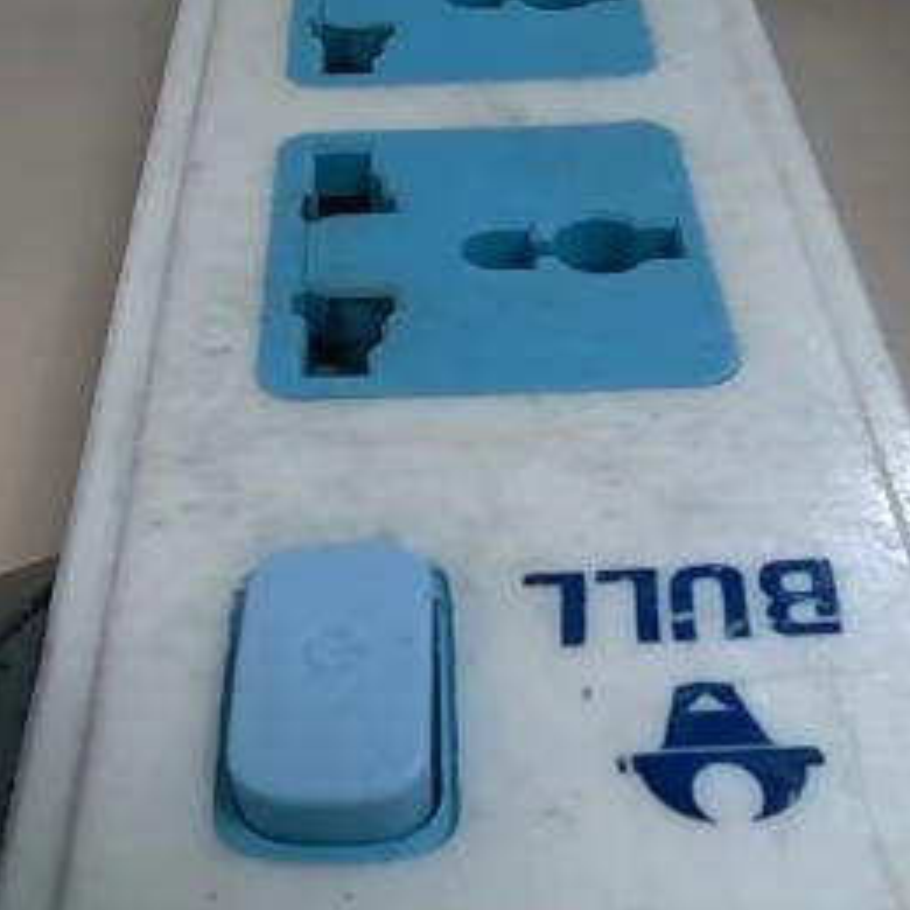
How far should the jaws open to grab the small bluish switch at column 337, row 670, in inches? 0.4
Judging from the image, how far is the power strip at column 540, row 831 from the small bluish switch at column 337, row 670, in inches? 0.5
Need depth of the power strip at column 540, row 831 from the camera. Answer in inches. 2.7
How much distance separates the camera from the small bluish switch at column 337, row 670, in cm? 7.2
